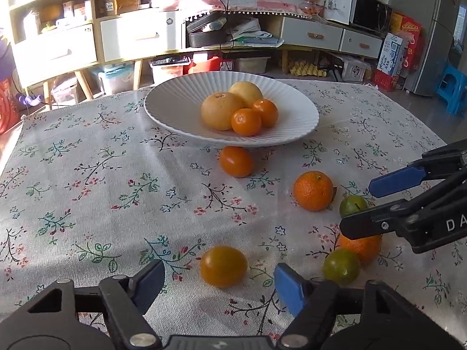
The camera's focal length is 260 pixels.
The mandarin at (313, 190) and the small yellow-orange fruit at (223, 266) sit about 108 mm from each other.
From the viewpoint of this photo, the small orange is 245 mm away.
Looking at the mandarin and the small yellow-orange fruit, what sits nearer the lens is the small yellow-orange fruit.
The real-world width of the small yellow-orange fruit is close to 33 mm.
The segment joining the small orange at (236, 161) and the white ribbed plate at (166, 109) has a length of 118 mm.
